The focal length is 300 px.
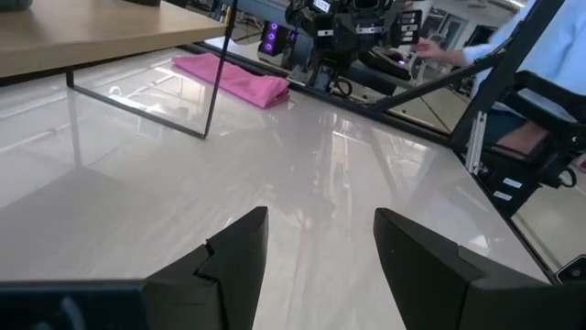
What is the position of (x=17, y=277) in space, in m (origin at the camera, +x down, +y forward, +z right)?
(0.067, 0.178, -0.169)

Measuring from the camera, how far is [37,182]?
237 millimetres

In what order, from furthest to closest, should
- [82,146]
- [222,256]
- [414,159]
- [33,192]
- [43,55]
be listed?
1. [414,159]
2. [82,146]
3. [33,192]
4. [43,55]
5. [222,256]

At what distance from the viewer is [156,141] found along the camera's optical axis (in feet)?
1.07

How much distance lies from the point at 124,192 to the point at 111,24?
13.3 cm

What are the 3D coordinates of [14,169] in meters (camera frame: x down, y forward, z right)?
(0.001, 0.241, -0.231)

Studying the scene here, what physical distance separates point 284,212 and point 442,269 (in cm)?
23.8

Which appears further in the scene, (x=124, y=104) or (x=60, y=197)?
(x=124, y=104)

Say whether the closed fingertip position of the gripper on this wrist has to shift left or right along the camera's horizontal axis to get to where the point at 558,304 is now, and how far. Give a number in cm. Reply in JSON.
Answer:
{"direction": "right", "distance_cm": 2.5}

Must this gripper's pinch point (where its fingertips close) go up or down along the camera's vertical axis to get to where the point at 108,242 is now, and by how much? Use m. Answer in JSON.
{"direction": "down", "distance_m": 0.036}

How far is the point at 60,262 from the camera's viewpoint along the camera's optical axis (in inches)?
7.58

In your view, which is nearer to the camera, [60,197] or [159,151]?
[60,197]

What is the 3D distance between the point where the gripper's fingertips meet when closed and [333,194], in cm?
24.0

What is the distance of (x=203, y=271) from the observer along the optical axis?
6.1 centimetres

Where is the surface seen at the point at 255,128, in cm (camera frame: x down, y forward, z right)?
(-5.5, 41.9, -5.7)

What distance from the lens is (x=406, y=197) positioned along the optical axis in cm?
39.0

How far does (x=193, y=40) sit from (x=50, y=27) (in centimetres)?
12.3

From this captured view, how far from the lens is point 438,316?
67 millimetres

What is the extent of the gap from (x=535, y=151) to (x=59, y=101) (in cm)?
93.0

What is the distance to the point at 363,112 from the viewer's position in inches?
24.42

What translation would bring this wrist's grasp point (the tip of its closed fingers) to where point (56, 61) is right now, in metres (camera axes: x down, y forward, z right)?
(-0.072, 0.037, -0.130)

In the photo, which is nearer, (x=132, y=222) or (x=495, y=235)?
(x=132, y=222)

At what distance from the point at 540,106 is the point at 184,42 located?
797mm

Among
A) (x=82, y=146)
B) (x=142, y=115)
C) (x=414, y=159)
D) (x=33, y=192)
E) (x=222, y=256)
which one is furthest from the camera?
(x=414, y=159)

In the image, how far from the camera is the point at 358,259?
0.28 meters

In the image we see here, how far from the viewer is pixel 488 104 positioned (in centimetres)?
65.4

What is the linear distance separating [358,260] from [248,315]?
212 mm
